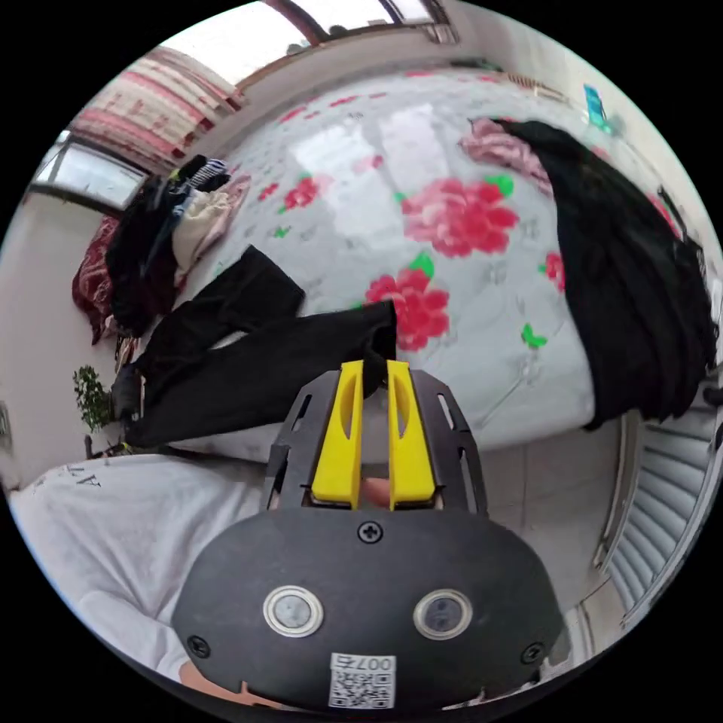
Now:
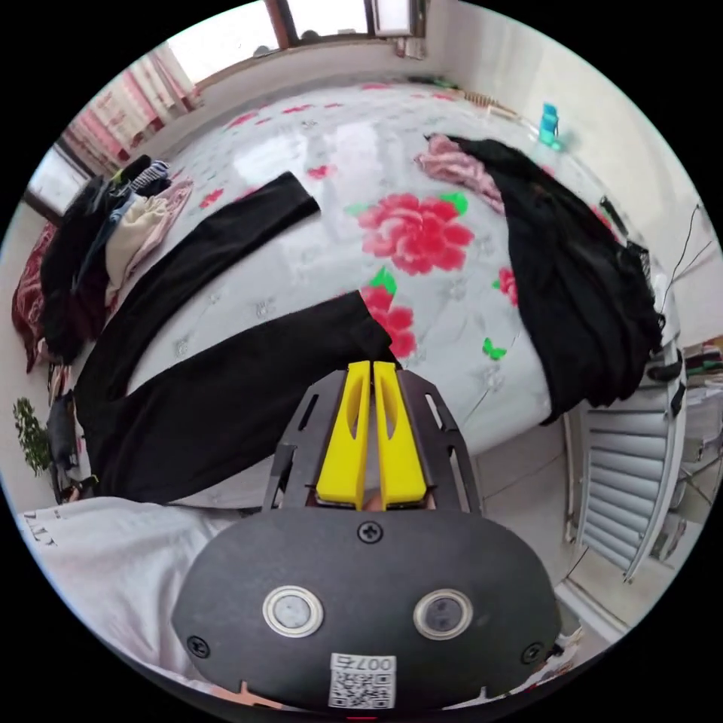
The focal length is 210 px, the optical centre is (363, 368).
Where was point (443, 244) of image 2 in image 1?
[486, 227]
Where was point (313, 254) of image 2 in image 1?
[358, 240]
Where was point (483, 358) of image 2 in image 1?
[521, 345]
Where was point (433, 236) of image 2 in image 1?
[475, 219]
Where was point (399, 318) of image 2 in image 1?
[434, 300]
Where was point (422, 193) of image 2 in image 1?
[467, 177]
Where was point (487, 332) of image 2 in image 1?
[528, 318]
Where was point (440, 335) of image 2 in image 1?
[476, 319]
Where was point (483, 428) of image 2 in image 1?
[512, 421]
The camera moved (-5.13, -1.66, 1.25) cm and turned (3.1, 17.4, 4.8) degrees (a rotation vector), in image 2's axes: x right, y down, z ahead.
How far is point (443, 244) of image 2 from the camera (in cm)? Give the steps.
Match in image 1: (486, 227)
Lens distortion: too large to triangulate
Estimated depth ~ 34.3 cm
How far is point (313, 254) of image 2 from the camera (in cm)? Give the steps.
Match in image 1: (358, 240)
Lens distortion: too large to triangulate
Estimated depth ~ 35.8 cm
